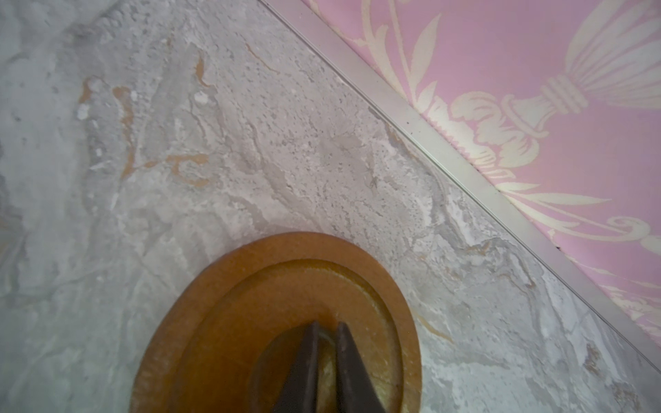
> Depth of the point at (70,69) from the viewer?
about 90 millimetres
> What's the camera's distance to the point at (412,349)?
about 107 millimetres
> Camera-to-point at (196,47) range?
about 108 millimetres
